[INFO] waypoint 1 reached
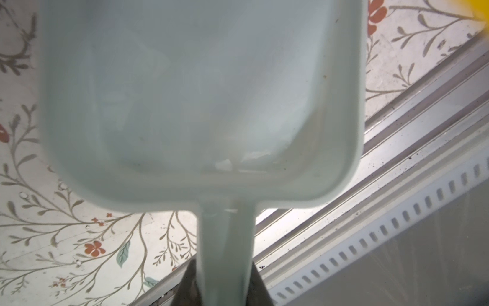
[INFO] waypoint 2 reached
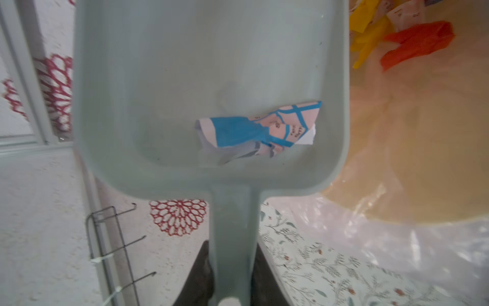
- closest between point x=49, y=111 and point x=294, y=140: Point x=294, y=140
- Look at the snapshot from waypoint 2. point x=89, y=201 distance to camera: 39.3 cm
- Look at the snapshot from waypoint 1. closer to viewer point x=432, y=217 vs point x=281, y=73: Point x=281, y=73
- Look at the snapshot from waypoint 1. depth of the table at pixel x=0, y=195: 11.0 cm
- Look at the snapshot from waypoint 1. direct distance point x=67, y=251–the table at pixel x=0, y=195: 5.8 cm
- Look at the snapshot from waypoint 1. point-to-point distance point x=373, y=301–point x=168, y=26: 36.0 cm
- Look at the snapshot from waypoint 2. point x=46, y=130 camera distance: 38.4 cm
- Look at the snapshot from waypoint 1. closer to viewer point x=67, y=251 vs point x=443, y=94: Point x=67, y=251
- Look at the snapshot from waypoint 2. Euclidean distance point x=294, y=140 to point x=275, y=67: 4.3 cm
